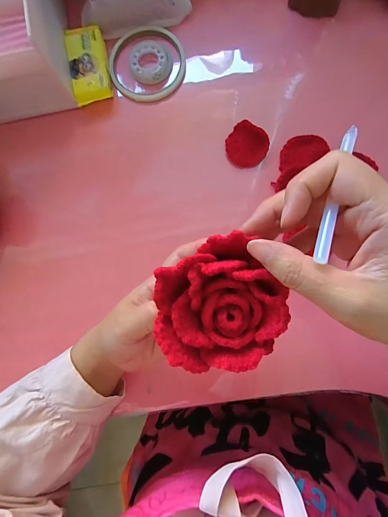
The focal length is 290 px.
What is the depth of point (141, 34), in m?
0.330
